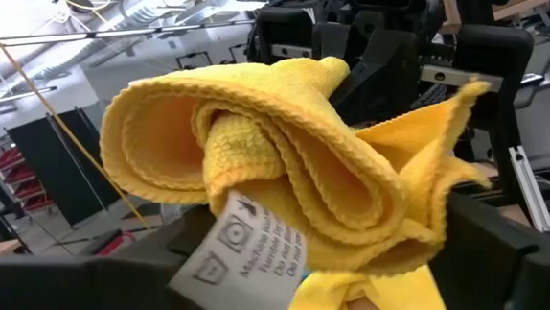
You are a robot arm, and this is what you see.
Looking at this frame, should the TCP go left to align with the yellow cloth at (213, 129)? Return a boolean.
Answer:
true
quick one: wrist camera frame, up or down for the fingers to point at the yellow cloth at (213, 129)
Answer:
up
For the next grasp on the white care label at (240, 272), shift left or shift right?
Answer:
left
